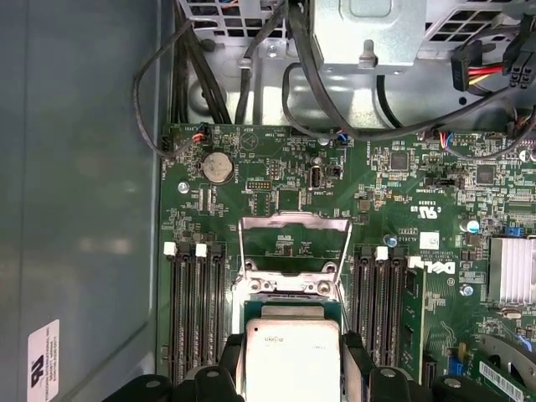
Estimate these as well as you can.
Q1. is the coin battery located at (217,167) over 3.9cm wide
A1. No.

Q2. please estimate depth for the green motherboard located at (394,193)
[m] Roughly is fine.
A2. 0.22m.

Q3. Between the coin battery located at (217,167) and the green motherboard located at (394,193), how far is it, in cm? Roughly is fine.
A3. 12cm.

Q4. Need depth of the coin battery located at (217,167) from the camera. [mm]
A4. 221mm.

